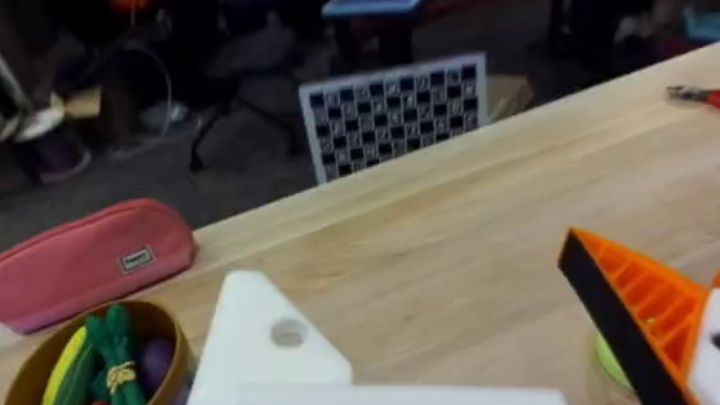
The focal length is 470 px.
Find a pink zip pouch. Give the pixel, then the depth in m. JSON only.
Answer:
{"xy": [80, 258], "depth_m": 0.517}

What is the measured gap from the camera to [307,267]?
1.784ft

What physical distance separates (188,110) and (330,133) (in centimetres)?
168.7

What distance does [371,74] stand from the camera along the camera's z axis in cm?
158.7

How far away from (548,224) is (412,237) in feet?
0.496

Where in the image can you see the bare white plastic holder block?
[263, 357]

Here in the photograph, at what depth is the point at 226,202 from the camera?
219.3 cm

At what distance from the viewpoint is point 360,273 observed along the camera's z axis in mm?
521

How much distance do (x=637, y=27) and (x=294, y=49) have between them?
1648mm

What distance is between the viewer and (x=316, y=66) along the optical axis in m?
3.053

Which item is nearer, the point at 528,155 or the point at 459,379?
the point at 459,379

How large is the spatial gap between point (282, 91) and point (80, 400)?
2.748m

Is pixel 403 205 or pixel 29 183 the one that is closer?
pixel 403 205

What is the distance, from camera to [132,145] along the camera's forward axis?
280.0 centimetres

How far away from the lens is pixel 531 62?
2.667 meters

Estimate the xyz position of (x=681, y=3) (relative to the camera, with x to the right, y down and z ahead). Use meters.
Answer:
(1.382, -0.854, 2.093)

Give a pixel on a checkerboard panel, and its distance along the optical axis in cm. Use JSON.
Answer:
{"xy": [392, 109], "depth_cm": 161.9}

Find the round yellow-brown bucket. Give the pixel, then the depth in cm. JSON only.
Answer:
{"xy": [27, 401], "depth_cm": 36.3}

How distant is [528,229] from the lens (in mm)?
532

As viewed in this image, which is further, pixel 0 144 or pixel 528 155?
pixel 0 144

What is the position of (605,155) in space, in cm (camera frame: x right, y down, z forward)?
(31.0, -5.9, 60.7)
